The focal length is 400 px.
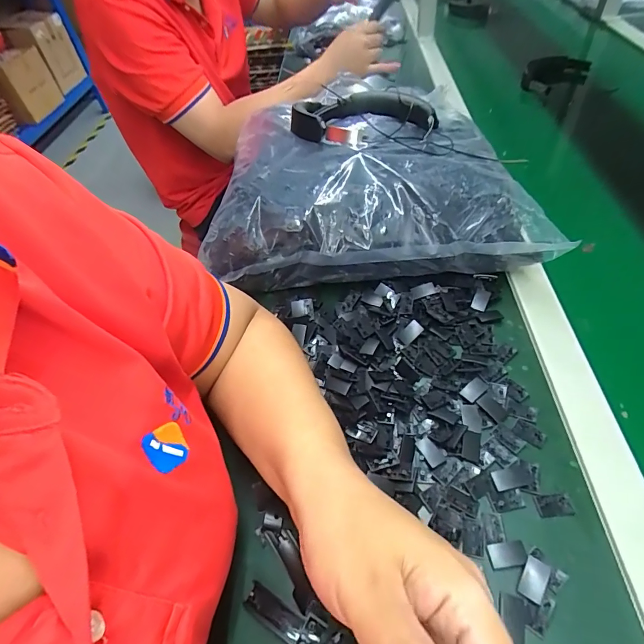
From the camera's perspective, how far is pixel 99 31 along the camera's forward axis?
626 mm

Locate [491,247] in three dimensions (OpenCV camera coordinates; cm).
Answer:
(17.8, -7.9, 41.6)

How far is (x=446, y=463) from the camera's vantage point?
0.334 m

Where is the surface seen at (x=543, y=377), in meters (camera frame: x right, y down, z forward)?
(0.211, 0.052, 0.377)

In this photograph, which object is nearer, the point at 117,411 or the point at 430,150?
the point at 117,411

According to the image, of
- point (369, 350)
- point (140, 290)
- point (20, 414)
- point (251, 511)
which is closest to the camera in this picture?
point (20, 414)

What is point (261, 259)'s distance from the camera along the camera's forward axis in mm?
436

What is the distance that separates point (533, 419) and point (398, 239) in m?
0.215

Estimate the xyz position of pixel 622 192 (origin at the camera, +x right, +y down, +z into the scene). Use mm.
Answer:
(850, -367, 1116)

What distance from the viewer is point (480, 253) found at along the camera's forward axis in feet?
1.387

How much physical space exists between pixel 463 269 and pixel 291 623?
366 mm

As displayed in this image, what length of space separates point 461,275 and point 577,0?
1.311 metres

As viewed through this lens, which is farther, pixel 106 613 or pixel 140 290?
pixel 140 290

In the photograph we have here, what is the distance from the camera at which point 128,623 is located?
18.1 centimetres

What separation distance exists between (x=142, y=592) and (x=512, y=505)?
0.264 m

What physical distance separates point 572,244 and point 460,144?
0.168m

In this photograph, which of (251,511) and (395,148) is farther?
(395,148)

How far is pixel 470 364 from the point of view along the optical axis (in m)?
0.390

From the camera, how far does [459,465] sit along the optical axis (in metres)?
0.331

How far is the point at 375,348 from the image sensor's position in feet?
1.332

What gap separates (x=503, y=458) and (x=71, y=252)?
34.1 centimetres

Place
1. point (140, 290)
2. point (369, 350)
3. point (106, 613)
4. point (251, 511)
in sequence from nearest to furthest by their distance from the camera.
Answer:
1. point (106, 613)
2. point (140, 290)
3. point (251, 511)
4. point (369, 350)

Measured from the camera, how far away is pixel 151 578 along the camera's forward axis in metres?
0.193
